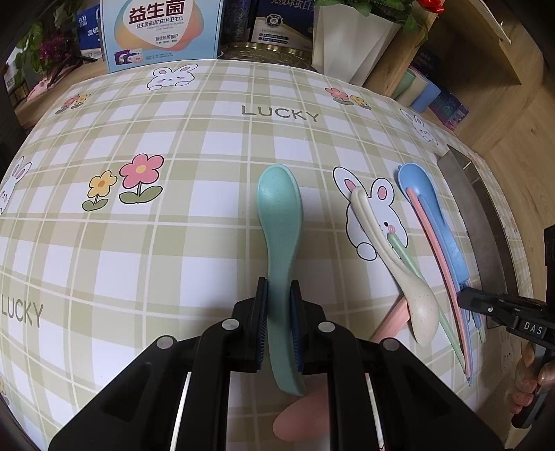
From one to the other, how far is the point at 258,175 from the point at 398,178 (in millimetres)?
151

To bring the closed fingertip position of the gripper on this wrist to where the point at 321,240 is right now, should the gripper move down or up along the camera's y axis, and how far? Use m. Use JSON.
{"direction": "up", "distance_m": 0.028}

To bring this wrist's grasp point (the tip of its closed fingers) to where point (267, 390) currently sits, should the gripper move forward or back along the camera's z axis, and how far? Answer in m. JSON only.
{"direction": "back", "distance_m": 0.029}

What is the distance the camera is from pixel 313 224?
0.520ft

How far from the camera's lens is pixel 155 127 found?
0.566 feet

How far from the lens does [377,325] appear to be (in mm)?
133

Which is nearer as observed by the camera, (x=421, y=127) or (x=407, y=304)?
(x=407, y=304)

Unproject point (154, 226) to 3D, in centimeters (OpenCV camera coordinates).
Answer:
(-8.4, -0.3, 13.1)

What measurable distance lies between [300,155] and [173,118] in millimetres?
139

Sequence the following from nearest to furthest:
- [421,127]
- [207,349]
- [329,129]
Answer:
[207,349] → [329,129] → [421,127]

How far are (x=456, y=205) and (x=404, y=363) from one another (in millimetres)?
297

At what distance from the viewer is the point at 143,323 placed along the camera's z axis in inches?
4.05

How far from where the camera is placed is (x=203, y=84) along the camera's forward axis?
0.22m

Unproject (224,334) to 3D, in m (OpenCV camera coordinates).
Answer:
(-0.020, 0.040, 0.073)

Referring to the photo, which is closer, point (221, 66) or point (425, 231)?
point (425, 231)

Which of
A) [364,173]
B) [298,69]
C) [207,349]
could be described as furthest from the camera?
[298,69]

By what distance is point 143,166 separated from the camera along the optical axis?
15.0 cm

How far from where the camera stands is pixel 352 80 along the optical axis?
0.34 m

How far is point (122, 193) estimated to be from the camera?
5.34 inches

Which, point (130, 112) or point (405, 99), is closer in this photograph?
point (130, 112)

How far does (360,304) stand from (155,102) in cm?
29.4

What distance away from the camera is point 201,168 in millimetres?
160

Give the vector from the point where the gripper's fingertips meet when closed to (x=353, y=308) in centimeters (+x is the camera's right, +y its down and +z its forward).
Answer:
(5.4, 2.0, 0.5)

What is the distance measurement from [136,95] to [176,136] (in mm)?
128

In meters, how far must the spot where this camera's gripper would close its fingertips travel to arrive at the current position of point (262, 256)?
0.02

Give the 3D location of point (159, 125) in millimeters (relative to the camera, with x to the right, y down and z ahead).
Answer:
(-119, -107, 175)

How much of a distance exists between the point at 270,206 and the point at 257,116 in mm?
128
